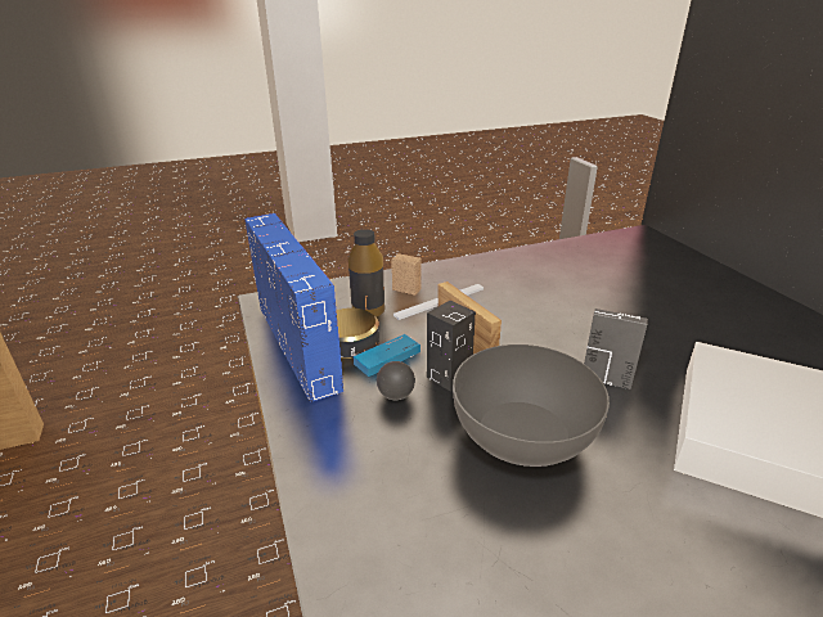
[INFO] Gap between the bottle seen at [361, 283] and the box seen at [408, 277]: 5 cm
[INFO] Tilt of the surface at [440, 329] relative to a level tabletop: 90 deg
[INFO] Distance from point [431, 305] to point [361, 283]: 12 cm
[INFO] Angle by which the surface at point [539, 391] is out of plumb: 42 deg
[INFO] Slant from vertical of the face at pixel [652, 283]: 90 deg
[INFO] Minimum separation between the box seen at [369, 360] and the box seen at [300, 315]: 3 cm
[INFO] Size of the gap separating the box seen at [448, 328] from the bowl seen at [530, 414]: 3 cm
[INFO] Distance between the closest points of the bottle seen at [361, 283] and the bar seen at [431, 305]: 2 cm
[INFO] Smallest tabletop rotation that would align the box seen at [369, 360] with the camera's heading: 52 deg
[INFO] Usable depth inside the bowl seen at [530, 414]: 6 cm
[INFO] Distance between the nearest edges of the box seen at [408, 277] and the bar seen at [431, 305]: 3 cm
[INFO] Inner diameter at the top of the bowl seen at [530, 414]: 16 cm
